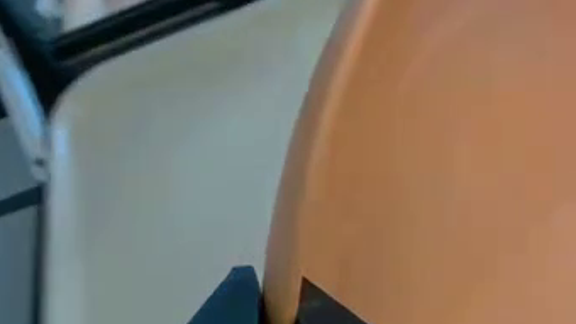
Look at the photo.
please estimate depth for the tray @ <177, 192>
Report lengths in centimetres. roughly 46.2 centimetres
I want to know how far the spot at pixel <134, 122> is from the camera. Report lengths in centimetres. roughly 52.4 centimetres
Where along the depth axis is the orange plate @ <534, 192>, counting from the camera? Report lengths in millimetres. roughly 144 millimetres
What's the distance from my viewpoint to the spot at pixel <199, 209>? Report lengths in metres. roughly 0.446 metres
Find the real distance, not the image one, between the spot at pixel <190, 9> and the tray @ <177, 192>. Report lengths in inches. roughly 8.6 inches
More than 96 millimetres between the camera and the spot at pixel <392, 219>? yes
